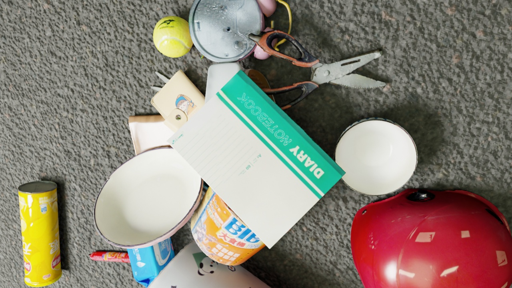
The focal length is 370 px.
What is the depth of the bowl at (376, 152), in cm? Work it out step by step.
Edge pixels: (334, 156), (417, 156)
Physical size parallel to the image plane ≈ 12.6 cm
Size in the image = 417 - 334 = 83 px
Distance from the camera = focal length · physical size / size in the image = 370 · 12.6 / 83 = 56.2 cm
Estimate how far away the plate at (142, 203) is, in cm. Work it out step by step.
Edge pixels: (103, 238), (188, 163)
Physical size parallel to the image plane ≈ 19.1 cm
Size in the image = √((188 - 103)² + (238 - 163)²) = 113 px
Distance from the camera = focal length · physical size / size in the image = 370 · 19.1 / 113 = 62.5 cm
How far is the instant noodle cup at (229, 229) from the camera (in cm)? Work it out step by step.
Edge pixels: (206, 190), (262, 248)
Physical size parallel to the image plane ≈ 13.3 cm
Size in the image = √((262 - 206)² + (248 - 190)²) = 81 px
Distance from the camera = focal length · physical size / size in the image = 370 · 13.3 / 81 = 60.8 cm
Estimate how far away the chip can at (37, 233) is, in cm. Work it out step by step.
Edge pixels: (37, 180), (43, 286)
Physical size parallel to the image plane ≈ 22.2 cm
Size in the image = √((43 - 37)² + (286 - 180)²) = 106 px
Distance from the camera = focal length · physical size / size in the image = 370 · 22.2 / 106 = 77.5 cm
